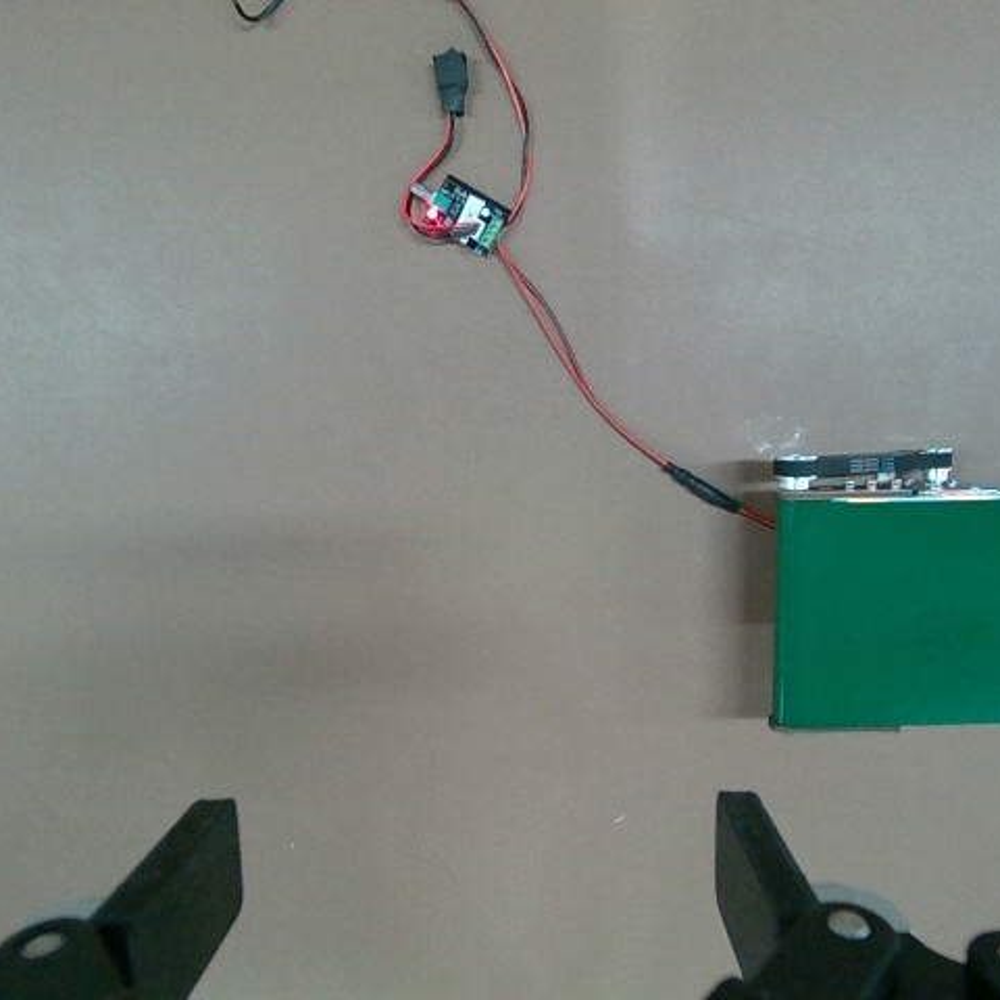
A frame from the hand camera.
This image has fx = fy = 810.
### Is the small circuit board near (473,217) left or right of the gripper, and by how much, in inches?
1.2 in left to line up with the small circuit board near (473,217).

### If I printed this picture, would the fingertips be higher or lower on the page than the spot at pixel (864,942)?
The fingertips are higher in the picture.

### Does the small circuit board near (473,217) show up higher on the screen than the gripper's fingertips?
Yes.

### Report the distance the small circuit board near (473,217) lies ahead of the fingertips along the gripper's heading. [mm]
389 mm or so.

